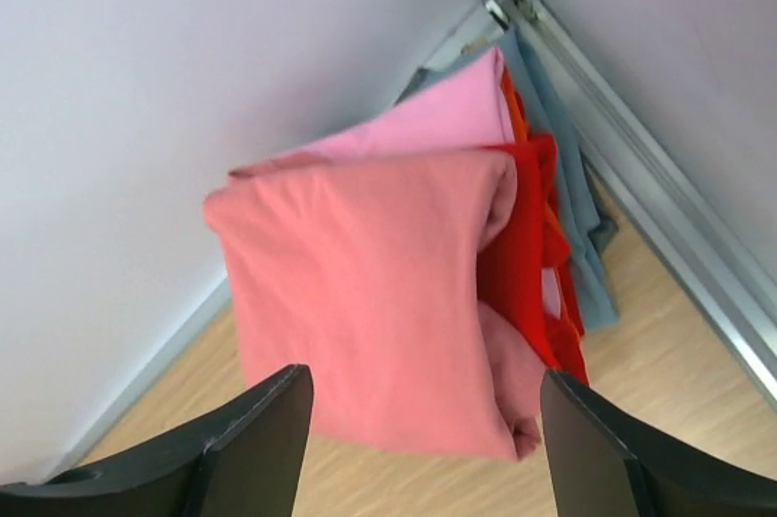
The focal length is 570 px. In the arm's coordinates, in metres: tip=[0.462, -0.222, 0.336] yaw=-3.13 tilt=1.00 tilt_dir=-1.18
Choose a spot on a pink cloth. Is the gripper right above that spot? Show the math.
Pink cloth: at (351, 254)
Where the gripper would land: (645, 346)
Gap right in the image ≈ -0.142 m
Gap up in the image ≈ 0.059 m
Image right, in the arm's axes = (cos(yaw), sin(yaw)) = (cos(-3.13), sin(-3.13)) = (-1.000, -0.012)
Image up, in the arm's axes = (-sin(yaw), cos(yaw)) = (0.012, -1.000)
Move = gap right × image right + gap up × image up = -0.142 × (-1.000, -0.012) + 0.059 × (0.012, -1.000) = (0.143, -0.057) m
Goal = tip + move = (0.462, -0.222) + (0.143, -0.057) = (0.605, -0.279) m
Length of the move = √(0.143² + (-0.057)²) = 0.154 m
Lined up (within 0.02 m)? 0.154 ≥ 0.02, so no
